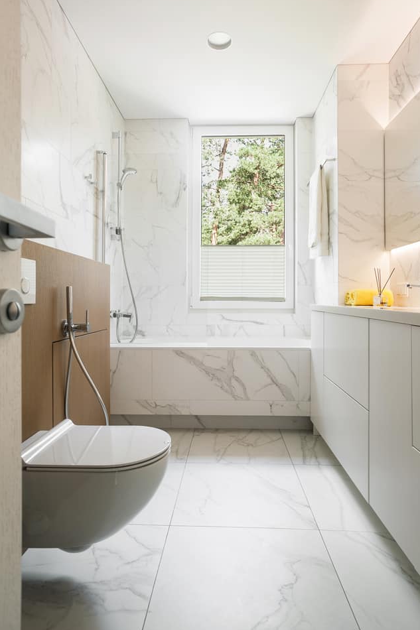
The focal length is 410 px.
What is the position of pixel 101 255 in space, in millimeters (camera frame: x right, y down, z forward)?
(-737, -403, 2766)

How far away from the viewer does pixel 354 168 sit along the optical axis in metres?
2.54

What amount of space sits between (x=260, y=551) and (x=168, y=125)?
10.2 feet

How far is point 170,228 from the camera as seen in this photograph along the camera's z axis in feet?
11.1

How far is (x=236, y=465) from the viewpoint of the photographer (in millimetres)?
2090

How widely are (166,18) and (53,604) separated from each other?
258cm

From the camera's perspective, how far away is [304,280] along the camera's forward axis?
3.35m

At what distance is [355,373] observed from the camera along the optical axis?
66.4 inches

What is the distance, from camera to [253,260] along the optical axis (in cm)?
347

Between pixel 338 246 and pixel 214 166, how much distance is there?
4.79 feet

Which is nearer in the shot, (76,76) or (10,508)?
(10,508)

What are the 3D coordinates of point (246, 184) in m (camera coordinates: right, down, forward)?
(0.31, -1.11, 3.46)

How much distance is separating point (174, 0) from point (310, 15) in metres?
0.71

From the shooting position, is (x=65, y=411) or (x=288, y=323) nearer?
(x=65, y=411)

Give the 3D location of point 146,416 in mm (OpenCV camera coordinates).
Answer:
(-421, 669, 2711)

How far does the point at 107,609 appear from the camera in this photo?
1.10 meters

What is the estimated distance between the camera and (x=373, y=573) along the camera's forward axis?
1256 millimetres

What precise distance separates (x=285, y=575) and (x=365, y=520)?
49 centimetres

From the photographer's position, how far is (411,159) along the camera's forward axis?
2141mm

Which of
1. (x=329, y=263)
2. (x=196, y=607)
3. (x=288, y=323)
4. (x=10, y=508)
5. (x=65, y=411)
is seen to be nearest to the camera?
(x=10, y=508)

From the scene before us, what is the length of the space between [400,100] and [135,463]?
8.07ft

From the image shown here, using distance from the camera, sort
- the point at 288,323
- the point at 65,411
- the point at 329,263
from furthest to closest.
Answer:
the point at 288,323 > the point at 329,263 > the point at 65,411

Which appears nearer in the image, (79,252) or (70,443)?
(70,443)
